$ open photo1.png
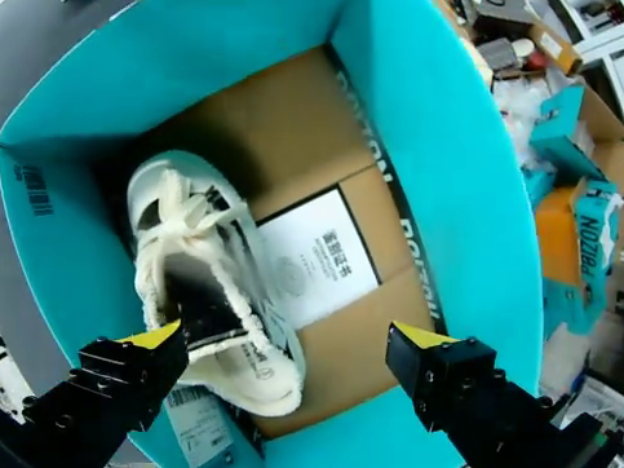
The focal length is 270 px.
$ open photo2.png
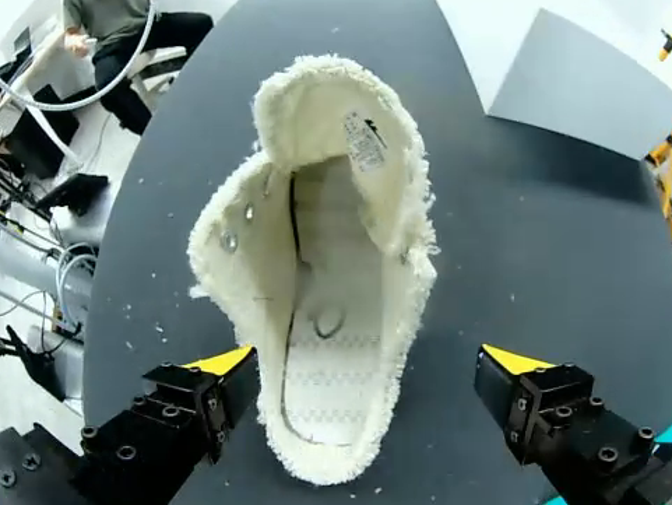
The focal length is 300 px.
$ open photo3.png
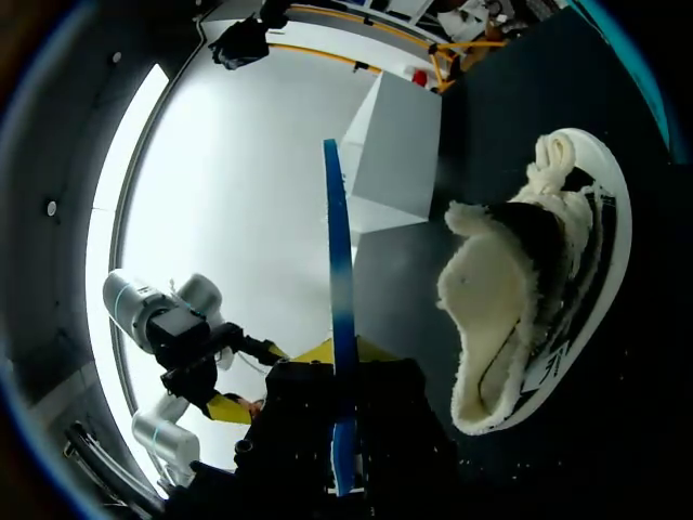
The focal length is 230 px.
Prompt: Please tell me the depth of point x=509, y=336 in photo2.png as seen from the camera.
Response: roughly 186 mm

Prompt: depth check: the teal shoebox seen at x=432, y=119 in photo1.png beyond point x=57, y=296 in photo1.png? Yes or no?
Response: yes

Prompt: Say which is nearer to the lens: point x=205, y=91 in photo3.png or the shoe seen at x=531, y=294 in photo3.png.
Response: the shoe seen at x=531, y=294 in photo3.png

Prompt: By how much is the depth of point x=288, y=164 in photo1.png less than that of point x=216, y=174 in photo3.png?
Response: 1133 mm

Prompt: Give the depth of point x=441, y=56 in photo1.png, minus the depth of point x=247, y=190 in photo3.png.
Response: -1323 mm

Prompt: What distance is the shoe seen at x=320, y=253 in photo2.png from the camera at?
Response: roughly 205 mm

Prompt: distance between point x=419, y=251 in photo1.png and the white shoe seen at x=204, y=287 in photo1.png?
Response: roughly 197 mm

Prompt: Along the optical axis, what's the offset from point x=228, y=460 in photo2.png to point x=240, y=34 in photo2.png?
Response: roughly 161 mm

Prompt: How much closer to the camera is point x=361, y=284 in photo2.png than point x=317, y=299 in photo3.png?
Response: 1410 mm

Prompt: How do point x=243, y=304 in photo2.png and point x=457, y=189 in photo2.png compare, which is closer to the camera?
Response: point x=243, y=304 in photo2.png

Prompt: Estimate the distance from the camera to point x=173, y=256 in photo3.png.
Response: roughly 1356 mm

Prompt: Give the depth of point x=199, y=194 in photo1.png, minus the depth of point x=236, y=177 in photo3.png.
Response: -1236 mm

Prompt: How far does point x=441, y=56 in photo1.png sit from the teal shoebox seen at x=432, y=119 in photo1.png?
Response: roughly 47 mm

